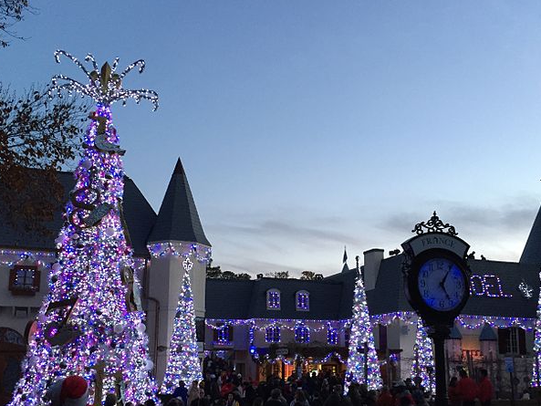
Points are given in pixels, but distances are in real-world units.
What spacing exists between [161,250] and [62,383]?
27267 millimetres

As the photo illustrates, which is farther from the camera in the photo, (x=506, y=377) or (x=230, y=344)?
(x=230, y=344)

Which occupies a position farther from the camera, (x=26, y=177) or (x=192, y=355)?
(x=192, y=355)

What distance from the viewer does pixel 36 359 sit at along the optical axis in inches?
693

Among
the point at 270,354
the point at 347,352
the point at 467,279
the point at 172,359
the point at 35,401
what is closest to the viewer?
the point at 467,279

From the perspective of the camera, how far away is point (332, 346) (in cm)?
4388

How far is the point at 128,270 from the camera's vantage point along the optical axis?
19551mm

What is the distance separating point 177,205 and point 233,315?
515 inches

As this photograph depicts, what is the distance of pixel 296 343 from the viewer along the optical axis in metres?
43.2

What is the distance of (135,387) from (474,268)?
31941 mm

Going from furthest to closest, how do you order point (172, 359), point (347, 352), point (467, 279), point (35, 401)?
point (347, 352), point (172, 359), point (35, 401), point (467, 279)

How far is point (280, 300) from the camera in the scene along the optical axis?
46.0 meters

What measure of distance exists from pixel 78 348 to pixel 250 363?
28003 millimetres

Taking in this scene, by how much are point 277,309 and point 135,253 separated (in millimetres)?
14360

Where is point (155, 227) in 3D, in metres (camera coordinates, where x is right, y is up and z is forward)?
(-6.04, -1.30, 34.68)

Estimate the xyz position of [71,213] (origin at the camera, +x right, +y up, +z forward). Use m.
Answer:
(-5.57, -0.31, 18.52)

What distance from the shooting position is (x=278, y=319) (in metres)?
45.1

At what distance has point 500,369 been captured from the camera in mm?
24867

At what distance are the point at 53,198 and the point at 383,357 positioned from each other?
32.5 meters

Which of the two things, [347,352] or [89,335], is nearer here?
[89,335]

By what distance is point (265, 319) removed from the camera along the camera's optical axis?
44835 mm

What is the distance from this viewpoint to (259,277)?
155 feet

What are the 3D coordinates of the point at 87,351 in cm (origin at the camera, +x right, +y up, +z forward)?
(-493, -400, 1775)
